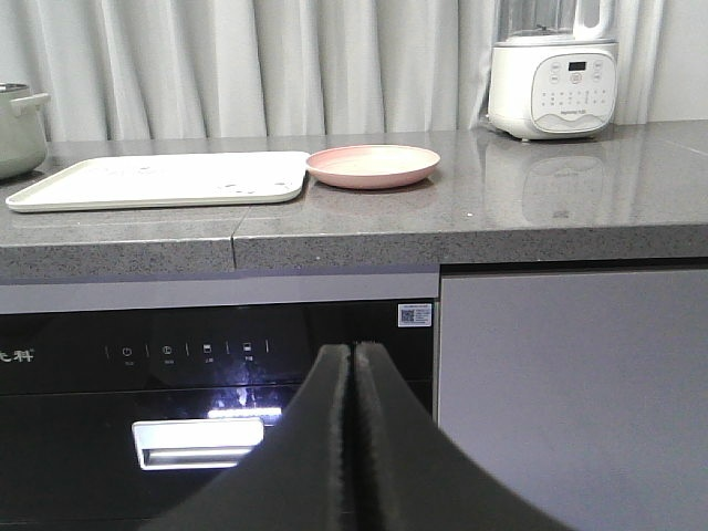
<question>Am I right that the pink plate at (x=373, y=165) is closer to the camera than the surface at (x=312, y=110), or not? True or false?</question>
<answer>true</answer>
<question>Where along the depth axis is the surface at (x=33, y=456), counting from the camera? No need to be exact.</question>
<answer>~71 cm</answer>
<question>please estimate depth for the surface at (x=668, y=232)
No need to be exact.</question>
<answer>~58 cm</answer>
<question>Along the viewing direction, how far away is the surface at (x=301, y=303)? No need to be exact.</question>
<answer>~63 cm</answer>
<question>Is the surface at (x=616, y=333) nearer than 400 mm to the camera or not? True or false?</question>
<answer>false</answer>
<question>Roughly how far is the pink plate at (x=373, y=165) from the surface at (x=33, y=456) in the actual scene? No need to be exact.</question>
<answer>~61 cm</answer>
